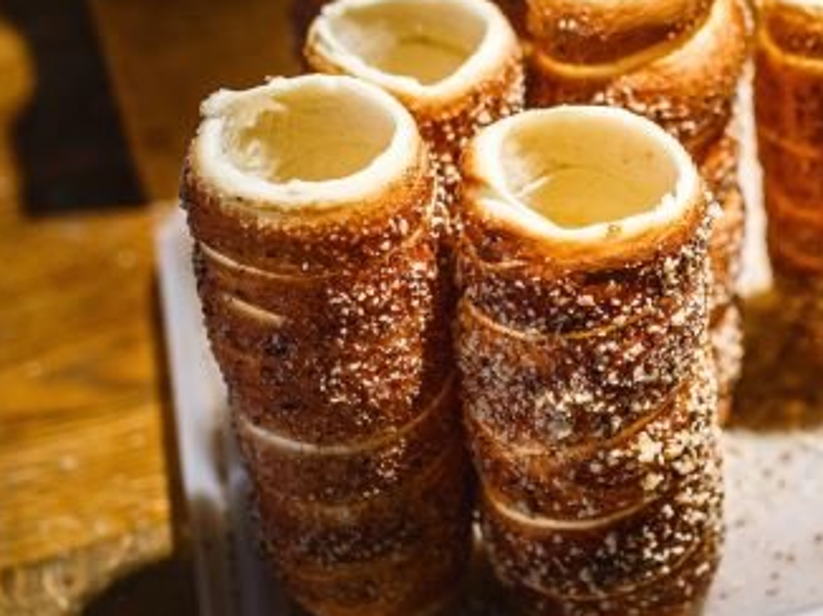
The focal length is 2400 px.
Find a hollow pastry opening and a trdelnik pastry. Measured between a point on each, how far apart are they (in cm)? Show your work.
Hollow pastry opening: pixel (584, 172), depth ≈ 62.1 cm
Trdelnik pastry: pixel (334, 344), depth ≈ 60.4 cm
Difference across the image ≈ 7.6 cm
Depth difference = 62.1 - 60.4 = 1.7 cm
Distance = √(difference across the image² + depth difference²) = √(7.6² + 1.7²) = 7.8 cm
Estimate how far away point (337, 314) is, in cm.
59.9
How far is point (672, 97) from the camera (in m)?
0.658
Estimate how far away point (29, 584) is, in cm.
71.2
